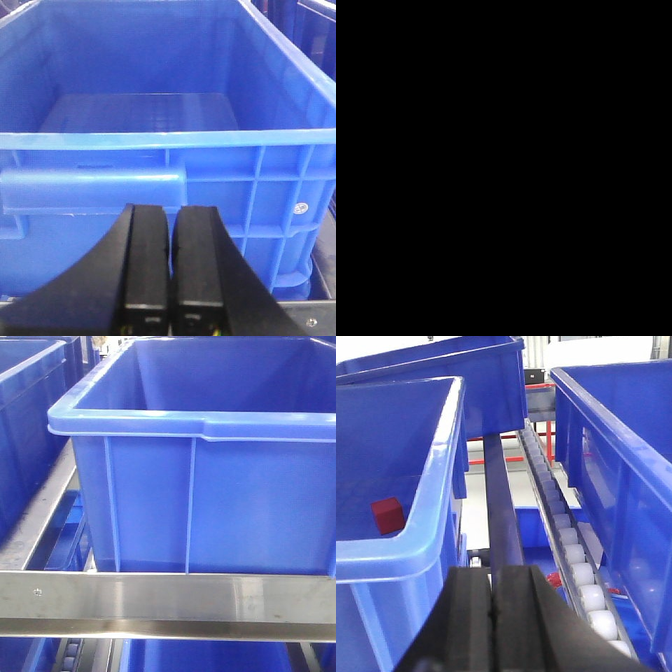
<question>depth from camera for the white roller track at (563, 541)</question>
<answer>approx. 46.7 centimeters</answer>
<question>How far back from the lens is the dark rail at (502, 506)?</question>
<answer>approx. 49.7 centimeters</answer>
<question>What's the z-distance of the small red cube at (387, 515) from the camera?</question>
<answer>approx. 48.1 centimeters</answer>
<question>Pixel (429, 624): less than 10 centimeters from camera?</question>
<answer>yes</answer>
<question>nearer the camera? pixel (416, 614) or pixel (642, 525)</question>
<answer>pixel (416, 614)</answer>
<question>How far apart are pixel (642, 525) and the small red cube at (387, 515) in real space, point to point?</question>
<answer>approx. 32.8 centimeters</answer>
